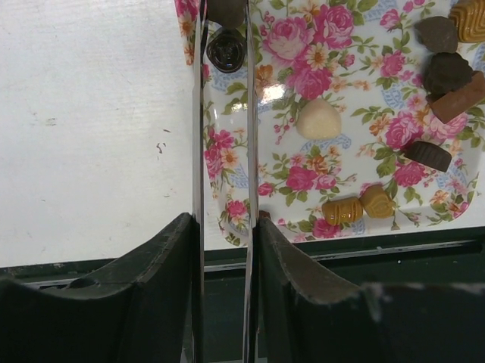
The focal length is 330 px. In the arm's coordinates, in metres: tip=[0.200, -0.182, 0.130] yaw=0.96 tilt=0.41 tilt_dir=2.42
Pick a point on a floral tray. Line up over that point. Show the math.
Floral tray: pixel (342, 54)
Where the gripper would land: (224, 137)
Offset right in the picture ≈ 0.082 m
Offset up in the picture ≈ 0.061 m
Picture right, in the arm's axes = (cos(yaw), sin(yaw)) = (cos(0.96), sin(0.96)) = (0.574, 0.819)
Picture up, in the arm's axes = (-sin(yaw), cos(yaw)) = (-0.819, 0.574)
Move = offset right · picture right + offset up · picture up = 0.082 · (0.574, 0.819) + 0.061 · (-0.819, 0.574) = (-0.003, 0.102) m
New position = tip + move = (0.200, -0.182) + (-0.003, 0.102) = (0.197, -0.080) m
Distance to move = √((-0.003)² + 0.102²) = 0.102 m
Lined up before the move (within 0.02 m)? 0.102 ≥ 0.02, so no
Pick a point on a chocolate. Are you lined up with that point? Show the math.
Chocolate: pixel (436, 29)
Where the gripper would land: (224, 137)
Offset right in the picture ≈ 0.137 m
Offset up in the picture ≈ 0.078 m
Picture right, in the arm's axes = (cos(yaw), sin(yaw)) = (cos(0.96), sin(0.96)) = (0.574, 0.819)
Picture up, in the arm's axes = (-sin(yaw), cos(yaw)) = (-0.819, 0.574)
Move = offset right · picture right + offset up · picture up = 0.137 · (0.574, 0.819) + 0.078 · (-0.819, 0.574) = (0.015, 0.157) m
New position = tip + move = (0.200, -0.182) + (0.015, 0.157) = (0.215, -0.025) m
Distance to move = √(0.015² + 0.157²) = 0.158 m
Lined up (within 0.02 m)? 0.158 ≥ 0.02, so no
